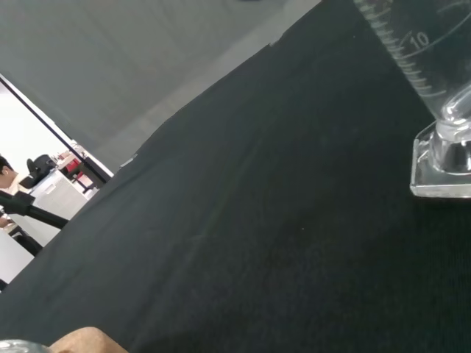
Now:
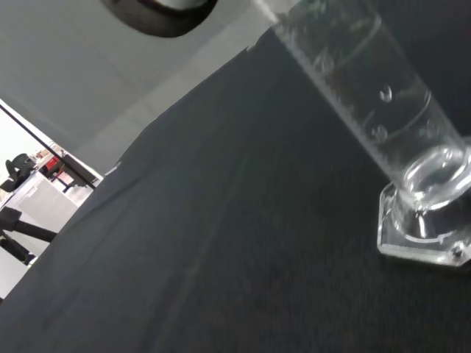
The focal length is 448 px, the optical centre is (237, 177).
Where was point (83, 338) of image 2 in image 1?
[81, 308]
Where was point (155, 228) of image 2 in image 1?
[165, 204]
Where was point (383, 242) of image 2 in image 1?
[417, 183]
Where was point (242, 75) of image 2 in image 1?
[265, 65]
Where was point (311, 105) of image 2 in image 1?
[337, 78]
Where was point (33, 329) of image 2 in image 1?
[33, 304]
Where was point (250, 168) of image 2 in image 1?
[268, 140]
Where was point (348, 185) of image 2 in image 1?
[376, 141]
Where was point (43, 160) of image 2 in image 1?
[63, 162]
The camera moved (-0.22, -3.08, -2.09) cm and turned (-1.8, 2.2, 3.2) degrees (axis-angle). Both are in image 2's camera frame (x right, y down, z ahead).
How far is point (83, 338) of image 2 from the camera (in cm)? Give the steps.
In image 1: (81, 308)
Lens distortion: small
Without the rotation = (81, 308) rotated by (1.8, -2.2, -3.2) degrees = (70, 304)
Parallax in y = 304 - 338 = -34 px
Pixels from centre = 304 - 177 = 127 px
Depth = (focal length * move down - pixels from centre * move ahead) / parallax = (448 * (-3.08) - 127 * (-2.09)) / (-34) = (-1379.84 - (-265.43)) / (-34) = -1114.41 / (-34) = 32.8 cm
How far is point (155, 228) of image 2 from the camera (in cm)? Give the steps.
In image 1: (165, 204)
Lens distortion: small
Without the rotation = (165, 204) rotated by (1.8, -2.2, -3.2) degrees = (149, 195)
Parallax in y = 195 - 228 = -33 px
Pixels from centre = 195 - 177 = 18 px
Depth = (focal length * move down - pixels from centre * move ahead) / parallax = (448 * (-3.08) - 18 * (-2.09)) / (-33) = (-1379.84 - (-37.62)) / (-33) = -1342.22 / (-33) = 40.7 cm
